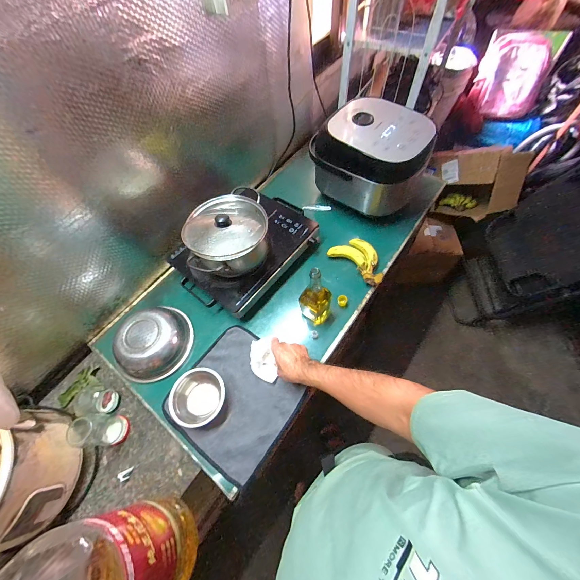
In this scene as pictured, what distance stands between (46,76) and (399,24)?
1.05m

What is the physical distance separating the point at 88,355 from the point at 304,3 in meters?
1.26

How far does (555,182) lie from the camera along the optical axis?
4.802ft

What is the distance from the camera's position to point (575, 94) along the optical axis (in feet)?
5.08

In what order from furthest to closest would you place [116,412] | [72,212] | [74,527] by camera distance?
[116,412]
[72,212]
[74,527]

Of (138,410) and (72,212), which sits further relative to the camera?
(138,410)

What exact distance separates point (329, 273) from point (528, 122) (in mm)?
2017

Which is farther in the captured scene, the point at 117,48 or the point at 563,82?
the point at 563,82

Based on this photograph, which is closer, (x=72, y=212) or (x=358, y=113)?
(x=72, y=212)

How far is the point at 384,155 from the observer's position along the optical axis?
2.396ft

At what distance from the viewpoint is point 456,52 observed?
1.54m

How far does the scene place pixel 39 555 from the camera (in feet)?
0.98

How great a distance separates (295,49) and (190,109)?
1.628 feet

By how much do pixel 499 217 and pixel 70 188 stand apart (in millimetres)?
1700

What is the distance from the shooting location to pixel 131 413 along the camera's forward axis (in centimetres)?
69.6

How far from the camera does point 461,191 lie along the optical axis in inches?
63.05

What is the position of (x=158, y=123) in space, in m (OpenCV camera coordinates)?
(-0.324, -0.410, 0.648)

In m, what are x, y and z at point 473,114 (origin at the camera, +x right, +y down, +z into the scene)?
(1.273, -1.214, 1.827)

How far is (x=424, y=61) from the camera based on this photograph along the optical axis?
0.89 m

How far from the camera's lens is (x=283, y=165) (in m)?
1.13

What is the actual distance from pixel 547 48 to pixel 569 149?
0.61 metres

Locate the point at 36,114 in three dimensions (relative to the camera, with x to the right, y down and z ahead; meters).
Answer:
(-0.459, -0.319, 0.478)

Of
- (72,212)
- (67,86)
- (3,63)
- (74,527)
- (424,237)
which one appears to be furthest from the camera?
(424,237)
